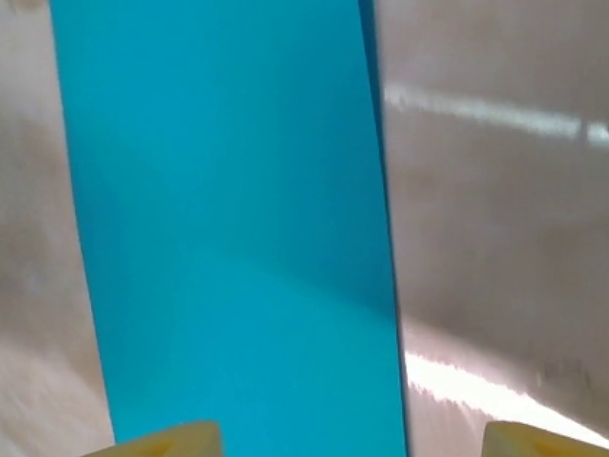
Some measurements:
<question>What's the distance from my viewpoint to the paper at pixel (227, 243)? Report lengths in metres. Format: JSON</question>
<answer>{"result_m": 0.138}</answer>
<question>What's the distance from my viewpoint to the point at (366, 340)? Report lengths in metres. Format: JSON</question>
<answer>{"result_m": 0.121}</answer>
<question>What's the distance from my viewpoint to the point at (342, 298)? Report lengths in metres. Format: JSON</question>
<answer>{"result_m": 0.123}</answer>
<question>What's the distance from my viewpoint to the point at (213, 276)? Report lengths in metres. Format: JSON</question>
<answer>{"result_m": 0.142}</answer>
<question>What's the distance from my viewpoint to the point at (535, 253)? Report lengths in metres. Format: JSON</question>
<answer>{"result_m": 0.099}</answer>
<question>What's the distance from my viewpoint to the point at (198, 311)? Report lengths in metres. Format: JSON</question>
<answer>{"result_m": 0.147}</answer>
